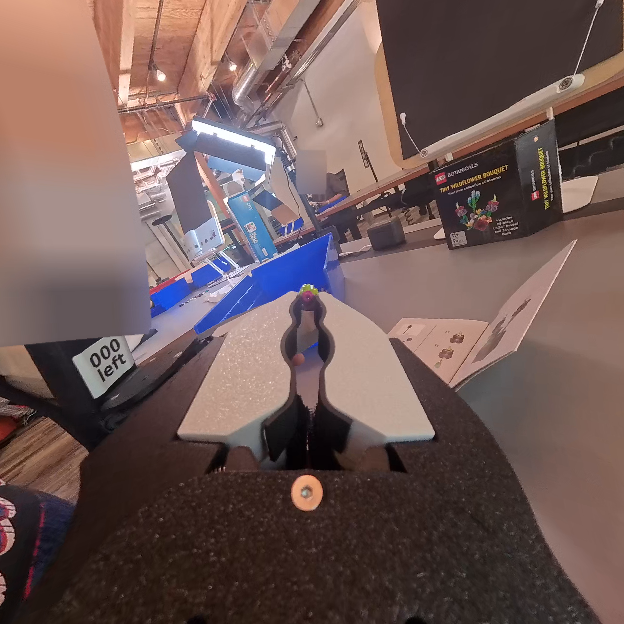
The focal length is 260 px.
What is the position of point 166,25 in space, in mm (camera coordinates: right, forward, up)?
(-1789, 3220, 3528)

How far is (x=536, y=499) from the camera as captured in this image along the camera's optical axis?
0.136 m

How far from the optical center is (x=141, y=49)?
336.1cm

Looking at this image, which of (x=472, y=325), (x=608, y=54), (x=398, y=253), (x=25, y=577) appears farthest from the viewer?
(x=398, y=253)

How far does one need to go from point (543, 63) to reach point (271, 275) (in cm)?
54.8

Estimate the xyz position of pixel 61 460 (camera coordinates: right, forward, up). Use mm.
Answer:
(-2146, 2240, -1267)

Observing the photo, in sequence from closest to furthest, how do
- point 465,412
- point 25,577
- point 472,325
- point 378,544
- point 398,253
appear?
1. point 378,544
2. point 465,412
3. point 25,577
4. point 472,325
5. point 398,253

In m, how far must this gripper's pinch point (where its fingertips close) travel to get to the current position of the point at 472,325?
0.208

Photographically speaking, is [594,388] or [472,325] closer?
[594,388]

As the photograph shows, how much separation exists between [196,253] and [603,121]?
78.97 inches

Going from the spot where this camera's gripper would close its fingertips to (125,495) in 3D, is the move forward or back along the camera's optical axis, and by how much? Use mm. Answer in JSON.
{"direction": "back", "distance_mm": 92}

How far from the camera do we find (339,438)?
0.238ft

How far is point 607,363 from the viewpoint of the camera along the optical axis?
0.587ft

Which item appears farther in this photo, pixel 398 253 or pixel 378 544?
pixel 398 253

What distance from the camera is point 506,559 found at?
0.042 m

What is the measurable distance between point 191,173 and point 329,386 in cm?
145.1

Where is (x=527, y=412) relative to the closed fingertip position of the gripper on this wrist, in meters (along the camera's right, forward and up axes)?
(0.146, 0.030, -0.075)

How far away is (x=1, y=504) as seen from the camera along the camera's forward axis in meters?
0.190

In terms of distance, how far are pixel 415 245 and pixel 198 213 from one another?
43.73 inches

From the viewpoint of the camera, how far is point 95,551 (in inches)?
1.78

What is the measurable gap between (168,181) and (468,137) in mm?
1439

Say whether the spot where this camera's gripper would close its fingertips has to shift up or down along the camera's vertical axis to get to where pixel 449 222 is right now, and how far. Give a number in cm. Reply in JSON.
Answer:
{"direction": "up", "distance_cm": 14.1}

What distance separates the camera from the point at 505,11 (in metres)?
0.364

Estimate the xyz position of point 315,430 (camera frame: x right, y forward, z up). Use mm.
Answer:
(3, 240, -109)

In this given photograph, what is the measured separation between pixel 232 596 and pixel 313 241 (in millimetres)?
581

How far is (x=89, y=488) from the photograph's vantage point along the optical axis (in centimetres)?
5.4

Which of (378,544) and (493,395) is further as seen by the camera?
(493,395)
